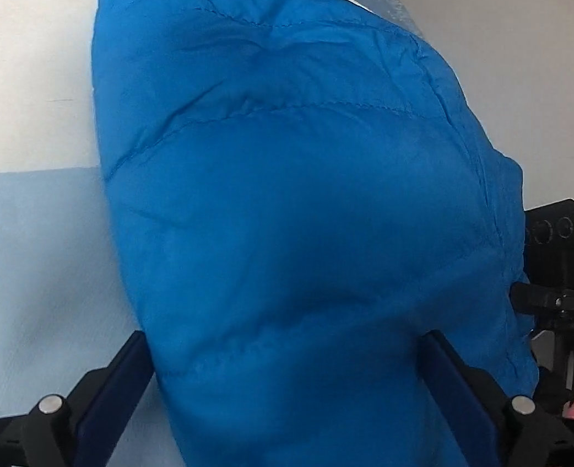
Estimate the camera's range to the spot at 498,417. 60 mm
Estimate the distance between the camera and the spot at 458,425. 74 mm
If you measured straight from the spot at 458,425 to the spot at 93,273 with a ruler, what would you get? 130 mm
I want to know how far the spot at 202,345 is from the spot at 498,417. 79 mm
Next, the distance between the spot at 416,360 and the spot at 270,291. 62 mm
